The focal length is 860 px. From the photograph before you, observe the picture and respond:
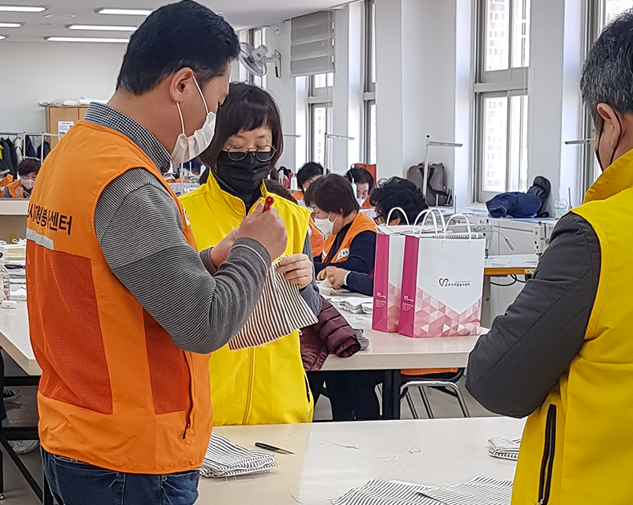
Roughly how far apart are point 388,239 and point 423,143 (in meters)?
5.98

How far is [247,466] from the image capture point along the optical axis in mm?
1655

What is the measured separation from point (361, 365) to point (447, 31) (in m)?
6.11

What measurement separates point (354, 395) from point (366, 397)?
50mm

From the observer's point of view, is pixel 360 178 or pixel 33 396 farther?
pixel 360 178

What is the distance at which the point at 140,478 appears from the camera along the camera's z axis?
46.9 inches

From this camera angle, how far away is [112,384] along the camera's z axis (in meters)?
1.15

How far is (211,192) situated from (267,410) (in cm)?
55

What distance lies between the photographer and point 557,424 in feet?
3.56

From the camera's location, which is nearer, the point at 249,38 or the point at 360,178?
the point at 360,178

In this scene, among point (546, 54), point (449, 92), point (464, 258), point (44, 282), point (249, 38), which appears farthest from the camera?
point (249, 38)

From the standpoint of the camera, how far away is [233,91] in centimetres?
204

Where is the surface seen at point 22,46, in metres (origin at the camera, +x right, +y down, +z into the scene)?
(-5.20, -3.65, 15.17)

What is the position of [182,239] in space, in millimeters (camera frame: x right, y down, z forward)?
(-179, -18, 1142)

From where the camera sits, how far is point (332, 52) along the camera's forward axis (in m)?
10.1

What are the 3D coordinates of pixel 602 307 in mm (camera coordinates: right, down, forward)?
(334, 64, 1002)

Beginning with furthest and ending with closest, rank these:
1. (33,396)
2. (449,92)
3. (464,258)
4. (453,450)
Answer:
(449,92), (33,396), (464,258), (453,450)

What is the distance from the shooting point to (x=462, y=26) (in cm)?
791

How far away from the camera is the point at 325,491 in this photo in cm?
160

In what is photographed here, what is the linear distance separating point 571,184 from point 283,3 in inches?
182

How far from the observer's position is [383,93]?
28.9 feet

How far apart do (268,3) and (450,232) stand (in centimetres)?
769

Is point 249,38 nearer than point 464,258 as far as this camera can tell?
No
